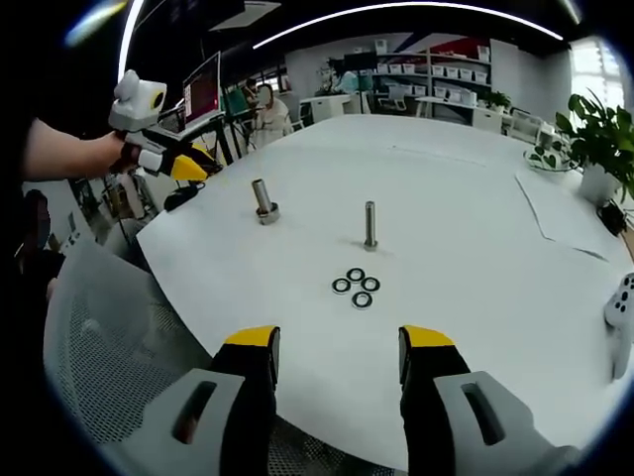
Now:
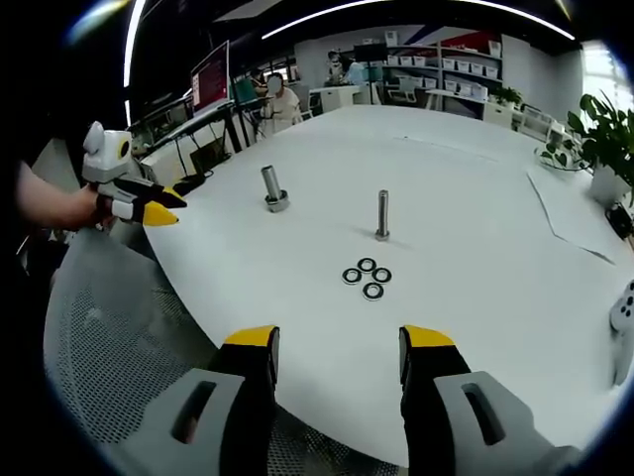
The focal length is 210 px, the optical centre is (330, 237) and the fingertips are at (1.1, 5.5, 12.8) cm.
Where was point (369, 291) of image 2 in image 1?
[359, 300]
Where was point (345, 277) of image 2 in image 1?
[334, 287]
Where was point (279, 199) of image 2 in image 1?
[270, 212]
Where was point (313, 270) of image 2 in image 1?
[304, 280]
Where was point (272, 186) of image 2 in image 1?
[263, 199]
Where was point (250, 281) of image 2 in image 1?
[242, 291]
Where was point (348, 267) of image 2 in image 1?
[337, 277]
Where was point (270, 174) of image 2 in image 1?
[261, 187]
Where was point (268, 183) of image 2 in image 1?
[259, 196]
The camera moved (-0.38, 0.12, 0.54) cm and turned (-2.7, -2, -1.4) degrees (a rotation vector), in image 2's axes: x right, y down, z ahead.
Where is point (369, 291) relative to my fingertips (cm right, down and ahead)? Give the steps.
Match in image 1: (359, 300)
Lens distortion: small
Without the rotation = (359, 300) rotated by (2.7, 2, 1.4) degrees = (365, 290)
Shift in x = 365 - 369 = -4 px, too small to triangulate
Depth by eye: about 19.0 cm
Right of the camera: about 3.7 cm
Down from the camera: about 5.1 cm
Offset = (right, down, depth) - fingertips = (3.7, 5.1, 19.0) - (1.1, 5.5, 12.8) = (2.6, -0.4, 6.2) cm
Would closing now pinch that exact spot? no
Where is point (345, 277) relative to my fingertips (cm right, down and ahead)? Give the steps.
Match in image 1: (334, 287)
Lens distortion: small
Without the rotation = (334, 287) rotated by (2.7, 2, 1.4) degrees = (340, 277)
Shift in x = 340 - 345 = -5 px, too small to triangulate
Depth by eye: about 20.6 cm
Right of the camera = (x - centre x) * depth / focal length = (345 - 330) * 20.6 / 210 = 1.5 cm
Down from the camera = (y - centre y) * depth / focal length = (277 - 237) * 20.6 / 210 = 3.9 cm
Offset = (right, down, depth) - fingertips = (1.5, 3.9, 20.6) - (1.1, 5.5, 12.8) = (0.4, -1.6, 7.8) cm
Would closing now pinch that exact spot? no
